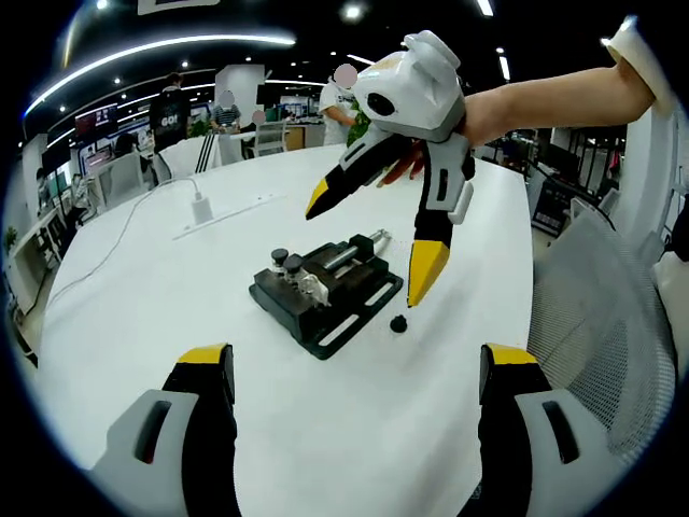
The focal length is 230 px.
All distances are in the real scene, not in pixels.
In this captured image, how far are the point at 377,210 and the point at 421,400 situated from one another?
399 millimetres

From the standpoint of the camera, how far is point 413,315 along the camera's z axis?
25.2cm

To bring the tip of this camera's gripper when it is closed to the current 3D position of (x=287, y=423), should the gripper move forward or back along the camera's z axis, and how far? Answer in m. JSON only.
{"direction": "forward", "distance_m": 0.027}

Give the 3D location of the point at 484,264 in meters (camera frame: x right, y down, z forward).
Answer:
(0.225, 0.022, 0.340)

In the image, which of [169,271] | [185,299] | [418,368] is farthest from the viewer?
[169,271]

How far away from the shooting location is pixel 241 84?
3.854m

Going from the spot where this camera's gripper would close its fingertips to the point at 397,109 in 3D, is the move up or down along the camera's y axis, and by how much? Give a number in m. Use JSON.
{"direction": "up", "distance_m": 0.160}

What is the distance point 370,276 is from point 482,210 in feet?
1.526

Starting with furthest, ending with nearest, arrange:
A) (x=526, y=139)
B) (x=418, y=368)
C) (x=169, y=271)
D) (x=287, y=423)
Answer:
(x=526, y=139) > (x=169, y=271) > (x=418, y=368) > (x=287, y=423)

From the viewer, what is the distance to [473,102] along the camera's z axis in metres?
0.146

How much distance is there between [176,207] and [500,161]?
5.380 m

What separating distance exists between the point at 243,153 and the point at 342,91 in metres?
2.369

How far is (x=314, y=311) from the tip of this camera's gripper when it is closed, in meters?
0.098

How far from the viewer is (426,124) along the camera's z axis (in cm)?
13.7

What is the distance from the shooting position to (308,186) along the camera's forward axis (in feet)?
2.048

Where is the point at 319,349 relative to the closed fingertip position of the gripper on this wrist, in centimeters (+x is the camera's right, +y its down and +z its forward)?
(-3.6, 3.6, 8.9)

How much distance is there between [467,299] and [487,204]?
1.541ft

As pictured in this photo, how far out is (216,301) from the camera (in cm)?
25.0

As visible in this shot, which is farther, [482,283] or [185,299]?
[482,283]

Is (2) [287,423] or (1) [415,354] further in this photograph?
(1) [415,354]

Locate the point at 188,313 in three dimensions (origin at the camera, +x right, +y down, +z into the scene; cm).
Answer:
(-20.6, 7.8, 22.4)

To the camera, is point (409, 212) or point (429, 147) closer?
point (429, 147)

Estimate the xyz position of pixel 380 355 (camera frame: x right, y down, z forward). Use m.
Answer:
(0.028, 0.103, 0.207)

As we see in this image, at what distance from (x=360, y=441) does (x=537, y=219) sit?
2.939 metres

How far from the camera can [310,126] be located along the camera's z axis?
4.508 m

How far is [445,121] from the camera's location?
133 millimetres

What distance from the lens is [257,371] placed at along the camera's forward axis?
0.181 metres
